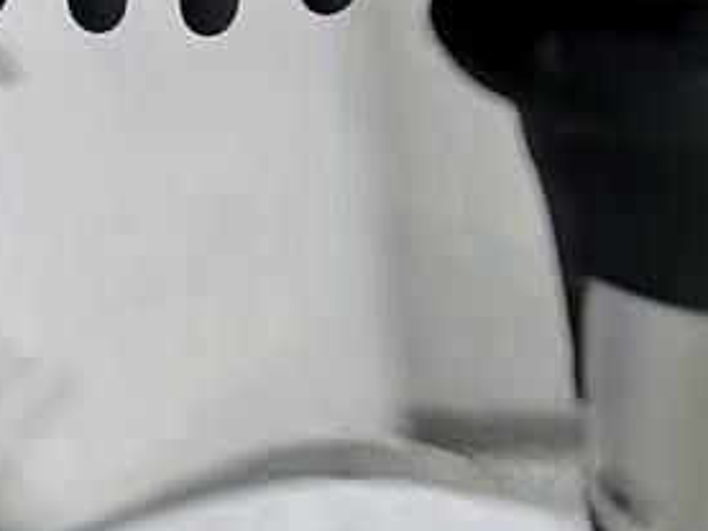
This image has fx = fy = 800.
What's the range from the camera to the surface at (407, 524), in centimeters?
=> The camera is 37.7 cm from the surface at (407, 524).
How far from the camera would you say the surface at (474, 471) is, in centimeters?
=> I'd estimate 39.8 cm.
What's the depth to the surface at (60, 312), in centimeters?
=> The camera is 29.3 cm from the surface at (60, 312).
